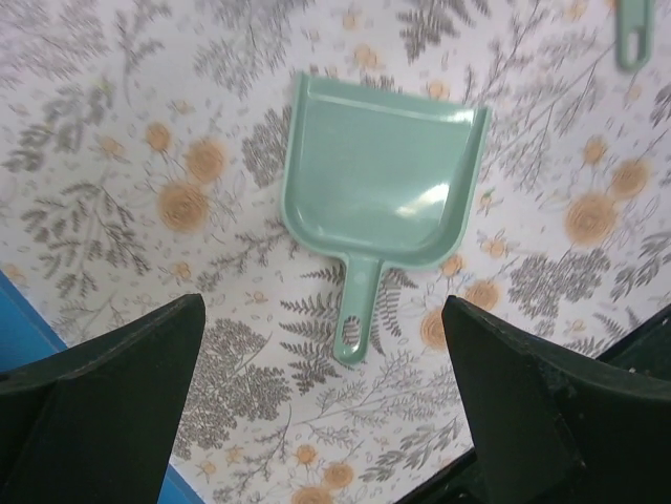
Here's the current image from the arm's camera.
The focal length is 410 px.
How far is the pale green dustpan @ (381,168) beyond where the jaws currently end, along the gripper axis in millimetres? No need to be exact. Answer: 173
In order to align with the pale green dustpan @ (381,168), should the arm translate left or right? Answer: right
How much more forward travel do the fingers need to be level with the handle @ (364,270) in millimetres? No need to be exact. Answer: 115
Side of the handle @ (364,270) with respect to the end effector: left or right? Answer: right
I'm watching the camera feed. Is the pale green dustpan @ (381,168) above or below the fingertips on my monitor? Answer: above
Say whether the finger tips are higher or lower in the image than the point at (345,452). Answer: higher
